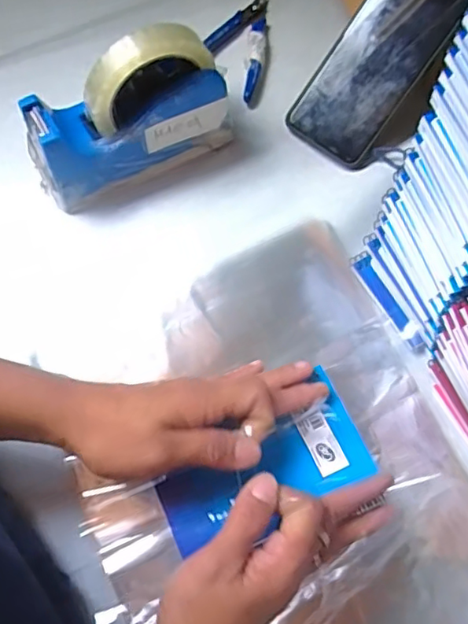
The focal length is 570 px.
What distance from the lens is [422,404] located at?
0.437 meters

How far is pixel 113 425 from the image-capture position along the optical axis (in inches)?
12.34

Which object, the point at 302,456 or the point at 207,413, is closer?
the point at 207,413

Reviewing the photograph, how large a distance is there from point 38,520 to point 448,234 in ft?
1.091

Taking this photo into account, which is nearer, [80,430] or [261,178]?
[80,430]

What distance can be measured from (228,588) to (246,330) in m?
0.194

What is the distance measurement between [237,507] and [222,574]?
34mm

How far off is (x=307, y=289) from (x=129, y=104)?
20.0 centimetres

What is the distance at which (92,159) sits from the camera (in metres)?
0.432

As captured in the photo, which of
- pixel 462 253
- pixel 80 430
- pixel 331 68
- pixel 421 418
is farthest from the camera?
pixel 331 68

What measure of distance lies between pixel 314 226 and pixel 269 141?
0.099 m

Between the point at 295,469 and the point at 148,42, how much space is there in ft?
0.979

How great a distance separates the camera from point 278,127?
507 millimetres

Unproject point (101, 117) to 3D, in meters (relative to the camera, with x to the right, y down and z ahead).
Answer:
(-0.099, -0.145, 0.418)

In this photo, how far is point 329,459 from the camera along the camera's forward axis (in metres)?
0.361

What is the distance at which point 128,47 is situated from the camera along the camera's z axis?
0.378 m

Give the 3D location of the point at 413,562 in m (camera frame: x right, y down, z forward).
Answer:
(0.123, 0.171, 0.398)

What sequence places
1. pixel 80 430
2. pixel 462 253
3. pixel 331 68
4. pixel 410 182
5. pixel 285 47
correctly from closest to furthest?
pixel 80 430 → pixel 462 253 → pixel 410 182 → pixel 331 68 → pixel 285 47

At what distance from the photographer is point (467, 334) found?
36.9 centimetres

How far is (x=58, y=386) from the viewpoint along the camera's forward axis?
0.327m

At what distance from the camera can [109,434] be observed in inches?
12.28

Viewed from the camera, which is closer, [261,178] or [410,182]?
[410,182]

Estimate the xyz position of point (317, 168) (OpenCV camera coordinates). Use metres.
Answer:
(0.072, -0.124, 0.487)
